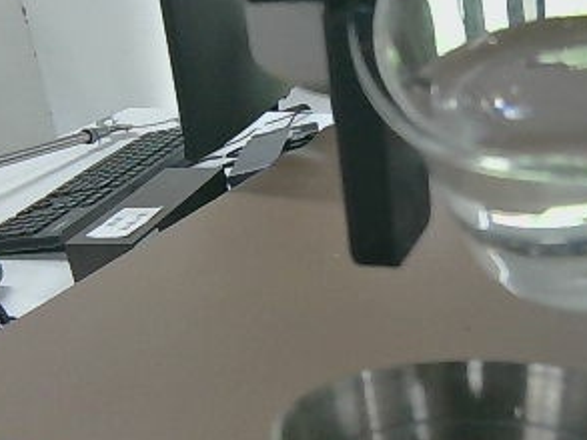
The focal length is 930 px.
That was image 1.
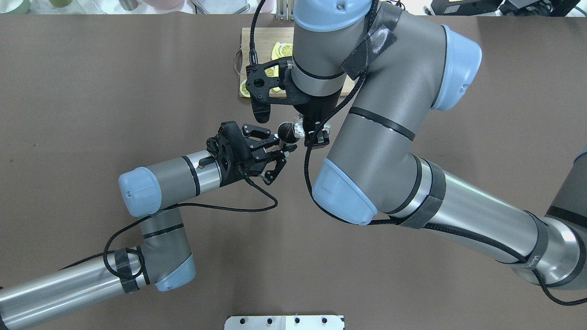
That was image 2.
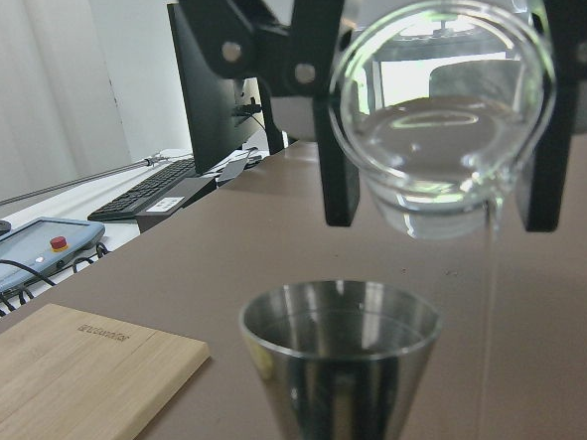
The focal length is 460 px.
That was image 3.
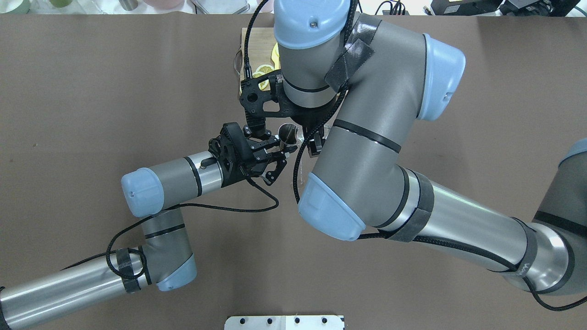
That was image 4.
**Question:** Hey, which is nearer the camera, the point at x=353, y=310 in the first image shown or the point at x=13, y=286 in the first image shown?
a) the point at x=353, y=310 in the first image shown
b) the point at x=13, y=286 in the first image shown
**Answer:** a

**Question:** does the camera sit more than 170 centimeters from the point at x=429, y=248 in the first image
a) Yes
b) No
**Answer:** b

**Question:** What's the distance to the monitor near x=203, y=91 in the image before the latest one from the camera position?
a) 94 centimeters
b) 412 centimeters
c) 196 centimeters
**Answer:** a

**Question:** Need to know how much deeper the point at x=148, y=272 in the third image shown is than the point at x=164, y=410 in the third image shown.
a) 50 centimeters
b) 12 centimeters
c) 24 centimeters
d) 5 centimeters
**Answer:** c

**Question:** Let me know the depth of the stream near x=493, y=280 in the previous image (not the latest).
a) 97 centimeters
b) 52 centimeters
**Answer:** b

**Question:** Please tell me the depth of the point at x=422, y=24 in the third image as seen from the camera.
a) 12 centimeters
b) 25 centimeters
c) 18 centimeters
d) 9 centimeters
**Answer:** a

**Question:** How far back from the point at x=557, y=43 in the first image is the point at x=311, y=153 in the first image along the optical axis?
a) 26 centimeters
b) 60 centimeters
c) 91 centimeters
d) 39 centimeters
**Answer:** c

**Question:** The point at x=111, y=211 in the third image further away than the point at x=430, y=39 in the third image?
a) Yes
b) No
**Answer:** a

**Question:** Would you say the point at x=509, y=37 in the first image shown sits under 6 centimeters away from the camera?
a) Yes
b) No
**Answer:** b

